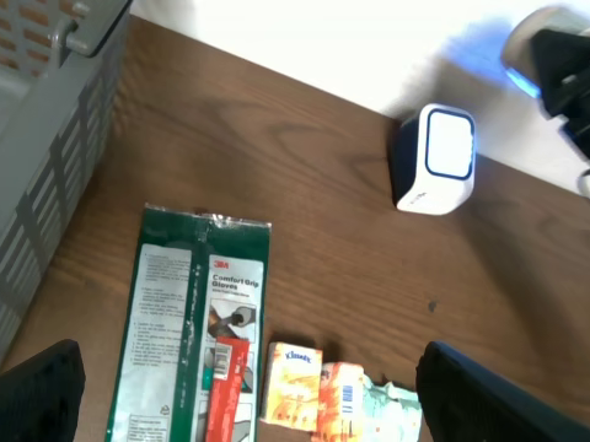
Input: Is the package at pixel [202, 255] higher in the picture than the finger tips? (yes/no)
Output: yes
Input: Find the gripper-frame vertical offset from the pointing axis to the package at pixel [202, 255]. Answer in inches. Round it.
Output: 6 down
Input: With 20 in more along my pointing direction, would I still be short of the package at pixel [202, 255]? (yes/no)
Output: no
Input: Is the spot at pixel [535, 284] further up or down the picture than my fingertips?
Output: up
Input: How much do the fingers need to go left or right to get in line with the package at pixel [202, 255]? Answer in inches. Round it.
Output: 2 to the left
